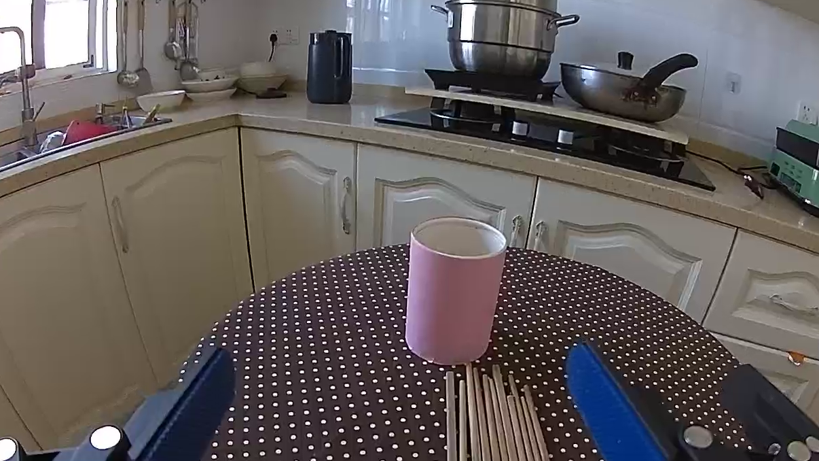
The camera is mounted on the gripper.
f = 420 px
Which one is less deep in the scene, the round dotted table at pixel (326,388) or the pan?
the round dotted table
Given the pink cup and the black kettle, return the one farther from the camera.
the black kettle
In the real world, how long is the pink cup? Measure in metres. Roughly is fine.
0.14 meters
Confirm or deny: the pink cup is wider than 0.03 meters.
yes
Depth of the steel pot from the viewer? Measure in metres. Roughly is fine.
0.86 meters
